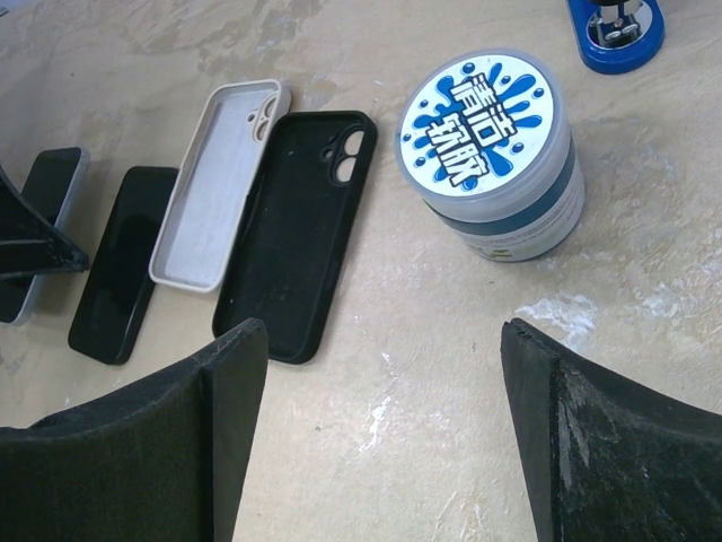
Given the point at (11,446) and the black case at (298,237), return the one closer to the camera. Closer: the point at (11,446)
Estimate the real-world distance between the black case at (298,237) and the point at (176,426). Estimated: 21.0 cm.
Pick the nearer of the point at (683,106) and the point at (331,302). Should be the point at (683,106).
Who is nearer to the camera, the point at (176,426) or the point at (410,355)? The point at (176,426), by the look of it.
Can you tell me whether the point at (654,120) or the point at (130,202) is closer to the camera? The point at (654,120), I think.
